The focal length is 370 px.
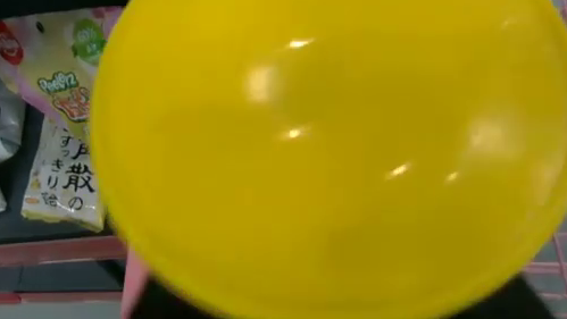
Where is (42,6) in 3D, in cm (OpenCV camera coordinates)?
(-31.0, -19.8, 48.6)

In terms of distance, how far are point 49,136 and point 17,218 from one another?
117 mm

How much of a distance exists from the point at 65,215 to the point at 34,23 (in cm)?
24.7

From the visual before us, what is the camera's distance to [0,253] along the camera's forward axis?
1.650 feet

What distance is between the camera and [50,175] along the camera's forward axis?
46.2cm

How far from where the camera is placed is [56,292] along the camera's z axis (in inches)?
37.14

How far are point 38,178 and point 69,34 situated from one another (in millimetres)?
264

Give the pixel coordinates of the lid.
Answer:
(335, 144)

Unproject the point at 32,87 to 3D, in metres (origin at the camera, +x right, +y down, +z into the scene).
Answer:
(-0.219, -0.062, 0.330)

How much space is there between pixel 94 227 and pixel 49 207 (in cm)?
6.9

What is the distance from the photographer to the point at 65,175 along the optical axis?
0.457 m

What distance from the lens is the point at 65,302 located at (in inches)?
37.96

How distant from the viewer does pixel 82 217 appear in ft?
1.460

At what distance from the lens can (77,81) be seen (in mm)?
300

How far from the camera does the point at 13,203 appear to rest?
19.97 inches
